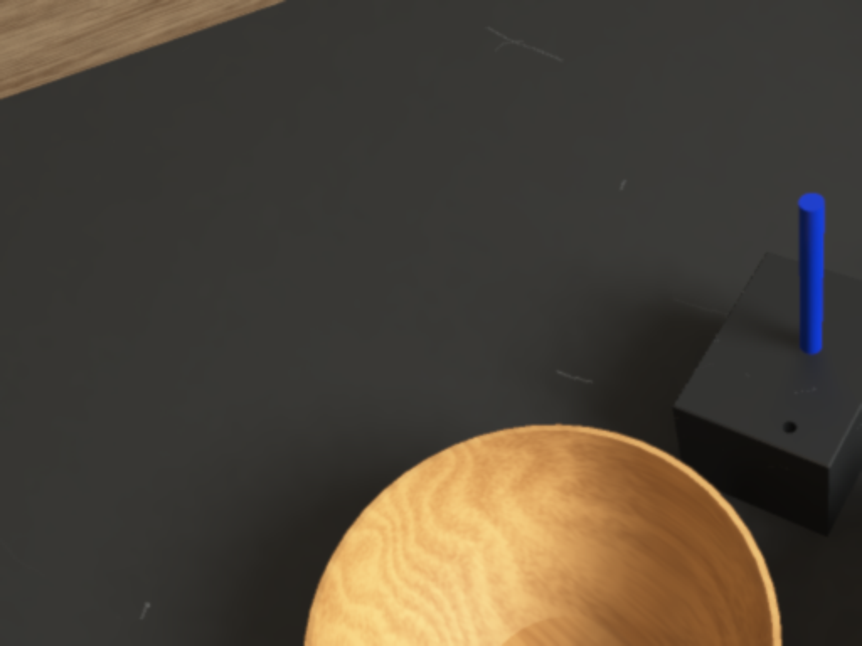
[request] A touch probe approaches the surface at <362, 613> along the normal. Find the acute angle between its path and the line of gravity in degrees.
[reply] 70
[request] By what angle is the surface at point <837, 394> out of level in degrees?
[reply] 0
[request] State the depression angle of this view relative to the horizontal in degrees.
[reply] 49
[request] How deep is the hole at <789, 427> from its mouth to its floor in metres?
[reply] 0.005
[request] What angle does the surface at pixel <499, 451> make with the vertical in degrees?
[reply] 4
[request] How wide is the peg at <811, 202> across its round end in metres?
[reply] 0.006
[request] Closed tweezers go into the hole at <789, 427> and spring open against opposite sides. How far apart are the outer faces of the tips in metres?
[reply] 0.004
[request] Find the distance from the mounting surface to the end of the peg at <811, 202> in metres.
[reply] 0.064
